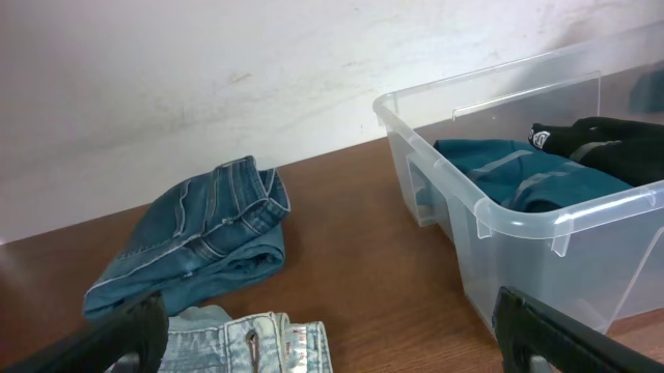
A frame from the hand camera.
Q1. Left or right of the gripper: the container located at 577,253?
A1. right

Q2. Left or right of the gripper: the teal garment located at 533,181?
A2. right

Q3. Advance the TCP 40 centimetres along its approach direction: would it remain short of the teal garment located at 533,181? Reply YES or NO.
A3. NO

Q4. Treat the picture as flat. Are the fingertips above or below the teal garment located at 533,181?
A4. below

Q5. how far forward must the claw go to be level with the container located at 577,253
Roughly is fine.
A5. 3 inches

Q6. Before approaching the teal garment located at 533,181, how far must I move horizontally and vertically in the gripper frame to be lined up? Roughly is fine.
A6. right 7 inches, down 2 inches

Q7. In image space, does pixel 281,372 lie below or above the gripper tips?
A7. below

